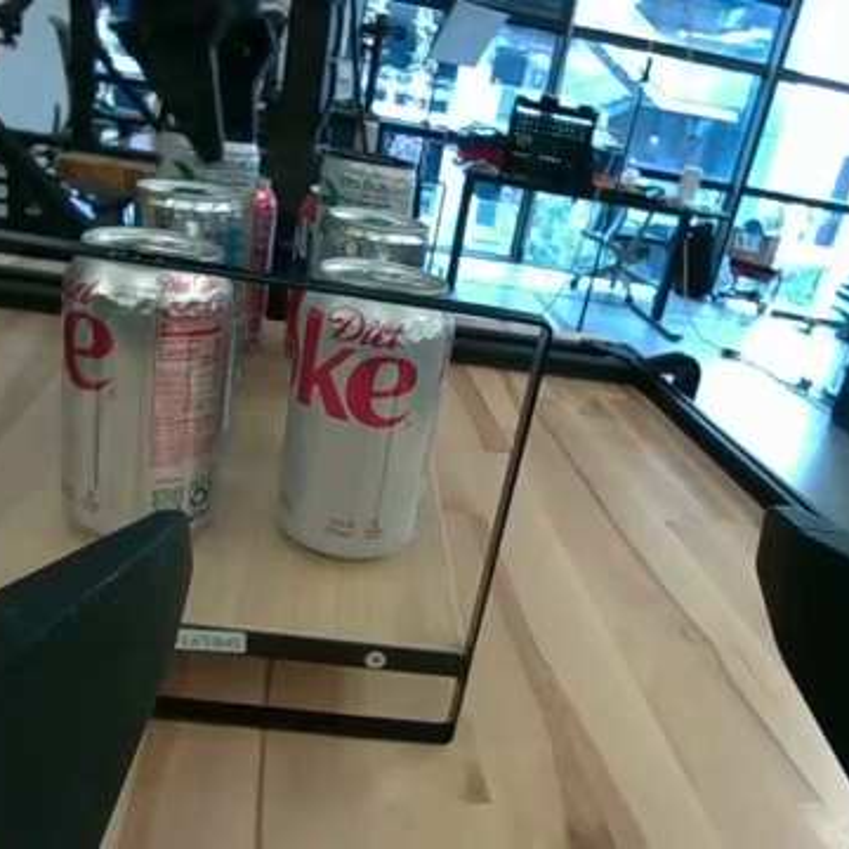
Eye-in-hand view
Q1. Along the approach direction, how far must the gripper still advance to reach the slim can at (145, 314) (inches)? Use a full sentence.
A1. Projected onto the approach axis, the distance from the fingertips to the slim can at (145, 314) comes to 7.1 inches.

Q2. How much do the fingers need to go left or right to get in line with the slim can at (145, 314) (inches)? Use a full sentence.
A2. To line the gripper up with the slim can at (145, 314), it needs to move 4.3 inches left.

